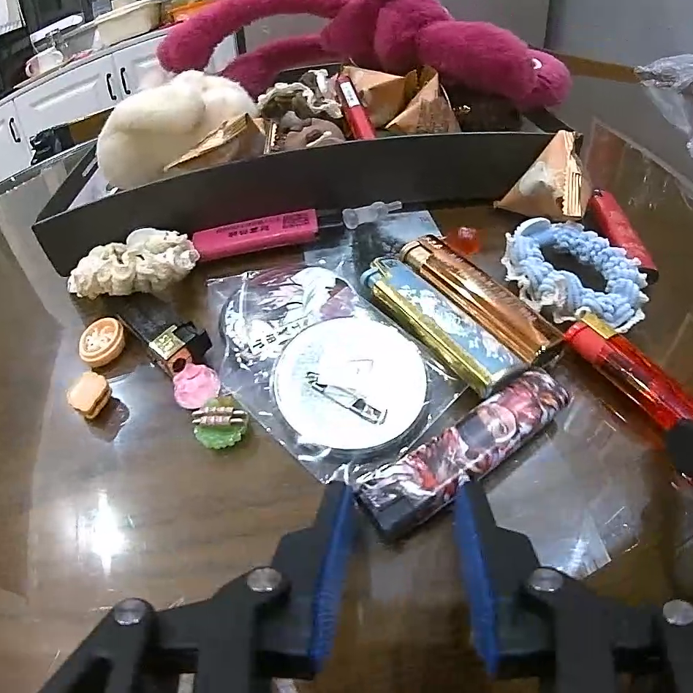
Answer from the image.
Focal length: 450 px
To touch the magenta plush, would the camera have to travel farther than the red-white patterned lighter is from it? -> yes
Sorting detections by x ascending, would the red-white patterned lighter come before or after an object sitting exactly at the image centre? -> after
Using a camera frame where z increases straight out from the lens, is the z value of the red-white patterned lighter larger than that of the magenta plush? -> no
